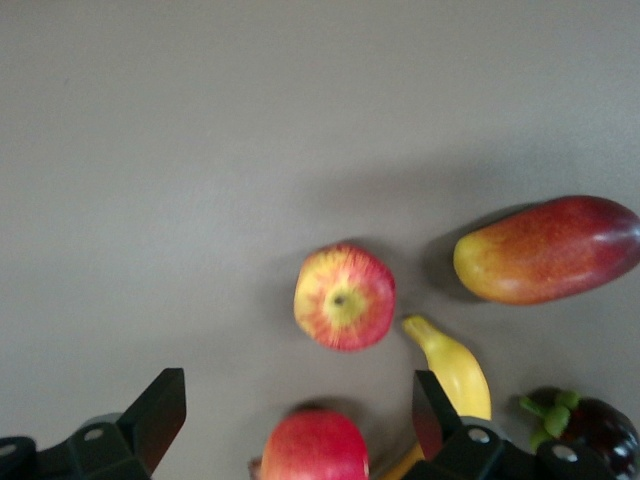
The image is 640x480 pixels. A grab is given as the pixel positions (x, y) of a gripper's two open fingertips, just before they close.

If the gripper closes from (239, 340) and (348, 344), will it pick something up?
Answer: No

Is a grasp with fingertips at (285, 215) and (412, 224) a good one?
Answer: No

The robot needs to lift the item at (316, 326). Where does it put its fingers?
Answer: [[283, 290], [406, 292]]

